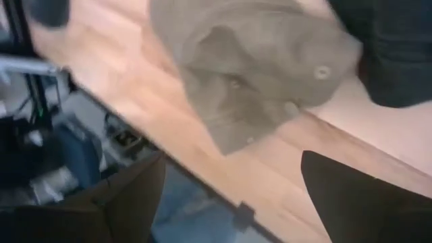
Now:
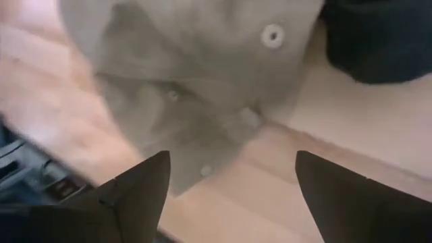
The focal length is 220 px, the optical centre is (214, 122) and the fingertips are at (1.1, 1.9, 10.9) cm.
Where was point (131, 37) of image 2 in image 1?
[218, 47]
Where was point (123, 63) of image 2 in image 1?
[207, 61]
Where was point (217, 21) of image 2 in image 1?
[288, 57]
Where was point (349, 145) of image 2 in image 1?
[359, 136]
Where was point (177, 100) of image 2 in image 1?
[237, 88]
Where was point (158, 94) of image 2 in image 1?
[224, 82]
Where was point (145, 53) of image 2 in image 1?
[225, 58]
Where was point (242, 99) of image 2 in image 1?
[288, 95]
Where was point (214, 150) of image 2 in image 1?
[258, 127]
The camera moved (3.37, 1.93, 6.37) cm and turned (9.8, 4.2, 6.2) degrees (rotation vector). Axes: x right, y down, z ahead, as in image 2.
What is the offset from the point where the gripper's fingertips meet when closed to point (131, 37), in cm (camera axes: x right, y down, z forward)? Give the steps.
Same point in image 1: (218, 47)
Lens distortion: small
With the camera's turn undone = (218, 47) rotated by (-9.8, -4.2, -6.2) degrees = (196, 88)
Disparity in x = 196 - 131 = 65 px
Pixels from centre = 196 - 214 = -18 px
Depth = (focal length * move right - pixels from centre * move ahead) / disparity = (220 * 3.37 - (-18) * 6.37) / 65 = (741.4 - (-114.66)) / 65 = 856.06 / 65 = 13.2 cm
Right of the camera = (x - centre x) * depth / focal length = (131 - 214) * 13.2 / 220 = -5.0 cm
Down from the camera = (y - centre y) * depth / focal length = (37 - 122) * 13.2 / 220 = -5.1 cm
From the fingertips = (right, down, depth) - fingertips = (-5.0, -5.1, 13.2) - (1.1, 1.9, 10.9) = (-6.1, -7.0, 2.3) cm
Between the fingers? no
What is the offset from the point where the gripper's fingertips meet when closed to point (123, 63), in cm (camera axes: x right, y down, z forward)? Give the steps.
Same point in image 1: (207, 61)
Lens distortion: small
With the camera's turn undone = (207, 61) rotated by (-9.8, -4.2, -6.2) degrees = (187, 102)
Disparity in x = 187 - 123 = 64 px
Pixels from centre = 187 - 214 = -27 px
Depth = (focal length * move right - pixels from centre * move ahead) / disparity = (220 * 3.37 - (-27) * 6.37) / 64 = (741.4 - (-171.99)) / 64 = 913.39 / 64 = 14.3 cm
Right of the camera = (x - centre x) * depth / focal length = (123 - 214) * 14.3 / 220 = -5.9 cm
Down from the camera = (y - centre y) * depth / focal length = (63 - 122) * 14.3 / 220 = -3.8 cm
From the fingertips = (right, down, depth) - fingertips = (-5.9, -3.8, 14.3) - (1.1, 1.9, 10.9) = (-7.0, -5.7, 3.4) cm
Between the fingers? no
